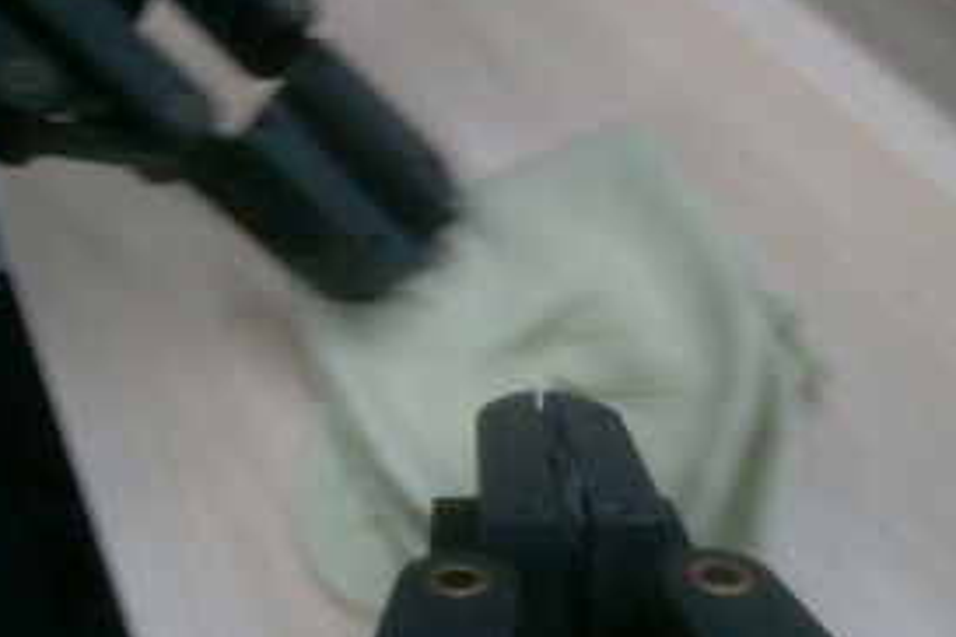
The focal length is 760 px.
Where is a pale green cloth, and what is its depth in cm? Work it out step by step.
Position in the image: (590, 295)
Edges: (320, 393), (791, 320)
Size in the image = sqrt((791 - 320)**2 + (393 - 320)**2) = 477 px
Real size ~ 9.8 cm
Distance from the camera = focal length * real size / size in the image = 760 * 9.8 / 477 = 15.6 cm
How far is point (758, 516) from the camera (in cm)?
13.9
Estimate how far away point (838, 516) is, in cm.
13.8
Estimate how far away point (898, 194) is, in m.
0.167
